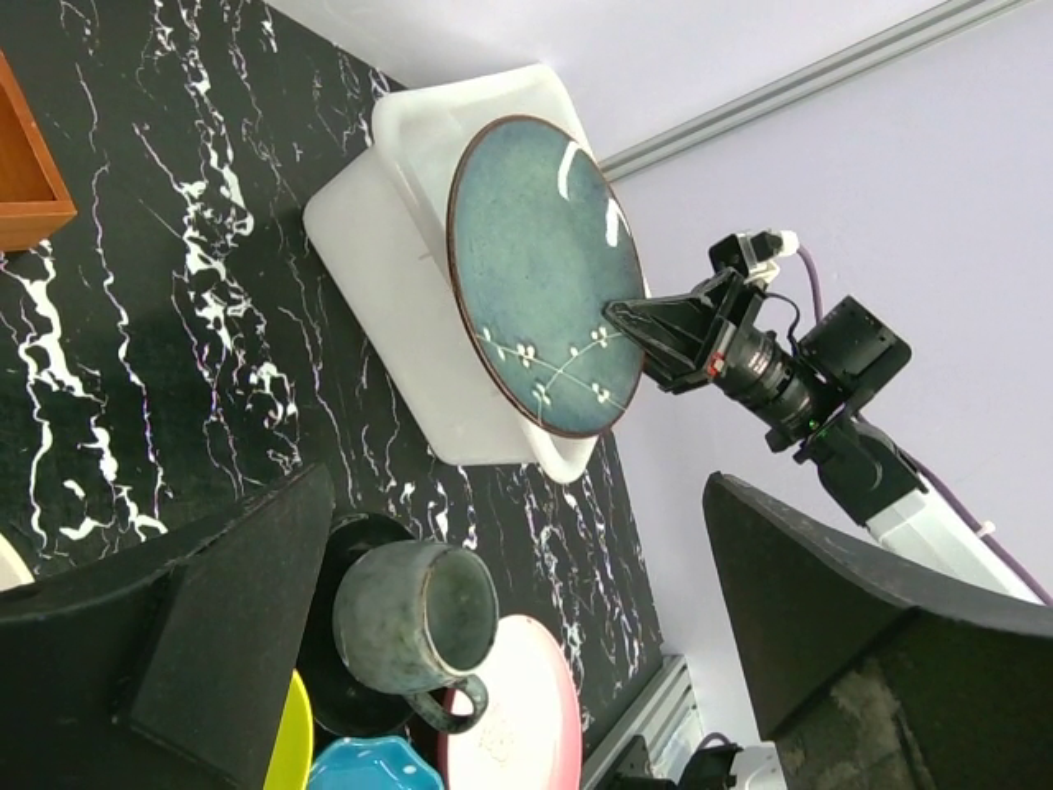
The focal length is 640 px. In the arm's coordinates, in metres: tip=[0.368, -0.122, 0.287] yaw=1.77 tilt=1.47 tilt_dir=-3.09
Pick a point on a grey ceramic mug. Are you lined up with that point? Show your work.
Grey ceramic mug: at (415, 608)
Where the gripper would land if lowered straight down: (1, 613)
Gap right in the image ~ 0.170 m
Gap up in the image ~ 0.026 m
Image right, in the arm's axes = (cos(yaw), sin(yaw)) = (cos(1.77), sin(1.77)) = (-0.198, 0.980)
Image up, in the arm's axes = (-sin(yaw), cos(yaw)) = (-0.980, -0.198)
Move = gap right * image right + gap up * image up = 0.170 * (-0.198, 0.980) + 0.026 * (-0.980, -0.198) = (-0.059, 0.161) m
New position = tip + move = (0.368, -0.122) + (-0.059, 0.161) = (0.309, 0.039) m
Distance to move = sqrt((-0.059)**2 + 0.161**2) = 0.171 m
Lined up (within 0.02 m)? 0.171 >= 0.02, so no
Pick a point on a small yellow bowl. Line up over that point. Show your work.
Small yellow bowl: at (293, 744)
Where the gripper would land if lowered straight down: (1, 613)
Gap right in the image ~ 0.131 m
Gap up in the image ~ -0.047 m
Image right, in the arm's axes = (cos(yaw), sin(yaw)) = (cos(1.77), sin(1.77)) = (-0.198, 0.980)
Image up, in the arm's axes = (-sin(yaw), cos(yaw)) = (-0.980, -0.198)
Move = gap right * image right + gap up * image up = 0.131 * (-0.198, 0.980) + (-0.047) * (-0.980, -0.198) = (0.020, 0.138) m
New position = tip + move = (0.368, -0.122) + (0.020, 0.138) = (0.388, 0.016) m
Distance to move = sqrt(0.020**2 + 0.138**2) = 0.139 m
Already lined up (within 0.02 m)? 0.139 >= 0.02, so no
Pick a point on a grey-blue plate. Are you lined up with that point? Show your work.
Grey-blue plate: at (538, 239)
Where the gripper would land if lowered straight down: (1, 613)
Gap right in the image ~ 0.158 m
Gap up in the image ~ 0.259 m
Image right, in the arm's axes = (cos(yaw), sin(yaw)) = (cos(1.77), sin(1.77)) = (-0.198, 0.980)
Image up, in the arm's axes = (-sin(yaw), cos(yaw)) = (-0.980, -0.198)
Move = gap right * image right + gap up * image up = 0.158 * (-0.198, 0.980) + 0.259 * (-0.980, -0.198) = (-0.285, 0.104) m
New position = tip + move = (0.368, -0.122) + (-0.285, 0.104) = (0.083, -0.018) m
Distance to move = sqrt((-0.285)**2 + 0.104**2) = 0.303 m
Lined up (within 0.02 m)? 0.303 >= 0.02, so no
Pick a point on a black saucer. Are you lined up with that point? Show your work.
Black saucer: at (349, 708)
Where the gripper would land if lowered straight down: (1, 613)
Gap right in the image ~ 0.200 m
Gap up in the image ~ -0.023 m
Image right, in the arm's axes = (cos(yaw), sin(yaw)) = (cos(1.77), sin(1.77)) = (-0.198, 0.980)
Image up, in the arm's axes = (-sin(yaw), cos(yaw)) = (-0.980, -0.198)
Move = gap right * image right + gap up * image up = 0.200 * (-0.198, 0.980) + (-0.023) * (-0.980, -0.198) = (-0.017, 0.201) m
New position = tip + move = (0.368, -0.122) + (-0.017, 0.201) = (0.351, 0.079) m
Distance to move = sqrt((-0.017)**2 + 0.201**2) = 0.202 m
Lined up (within 0.02 m)? 0.202 >= 0.02, so no
